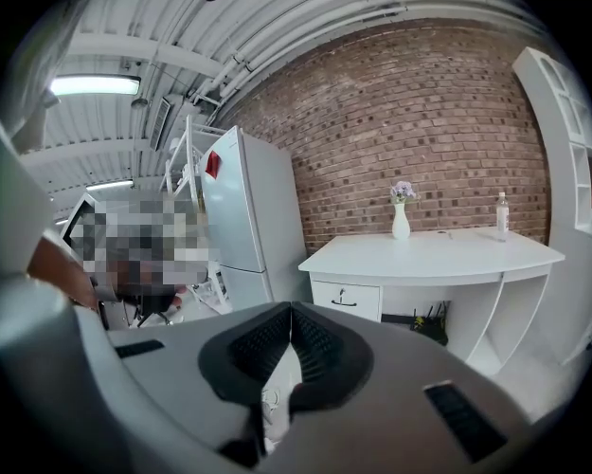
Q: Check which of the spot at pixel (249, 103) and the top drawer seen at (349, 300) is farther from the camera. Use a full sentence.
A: As for the spot at pixel (249, 103) and the top drawer seen at (349, 300), the farther away is the spot at pixel (249, 103).
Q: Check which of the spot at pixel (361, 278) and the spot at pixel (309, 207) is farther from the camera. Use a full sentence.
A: As for the spot at pixel (361, 278) and the spot at pixel (309, 207), the farther away is the spot at pixel (309, 207).
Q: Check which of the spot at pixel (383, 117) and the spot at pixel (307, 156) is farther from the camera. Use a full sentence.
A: As for the spot at pixel (383, 117) and the spot at pixel (307, 156), the farther away is the spot at pixel (307, 156).
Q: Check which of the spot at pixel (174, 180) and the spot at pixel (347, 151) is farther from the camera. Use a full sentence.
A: As for the spot at pixel (174, 180) and the spot at pixel (347, 151), the farther away is the spot at pixel (174, 180).
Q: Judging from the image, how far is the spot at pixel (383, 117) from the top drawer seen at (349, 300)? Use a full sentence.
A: Measured point to point, the spot at pixel (383, 117) and the top drawer seen at (349, 300) are 114.3 cm apart.
